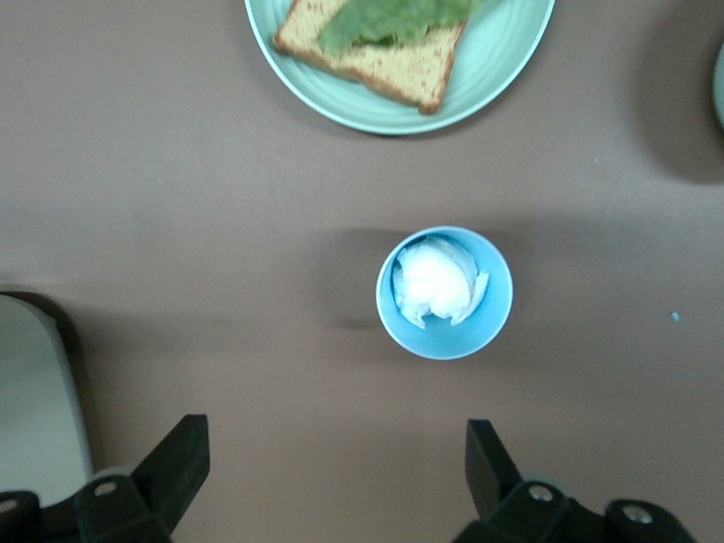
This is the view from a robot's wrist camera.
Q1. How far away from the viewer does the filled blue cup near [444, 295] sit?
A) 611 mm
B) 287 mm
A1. B) 287 mm

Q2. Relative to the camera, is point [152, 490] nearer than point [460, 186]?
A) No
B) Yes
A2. B) Yes

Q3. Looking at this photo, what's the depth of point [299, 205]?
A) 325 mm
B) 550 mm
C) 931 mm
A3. A) 325 mm

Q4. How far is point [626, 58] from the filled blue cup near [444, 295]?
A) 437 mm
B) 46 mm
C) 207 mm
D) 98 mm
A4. C) 207 mm

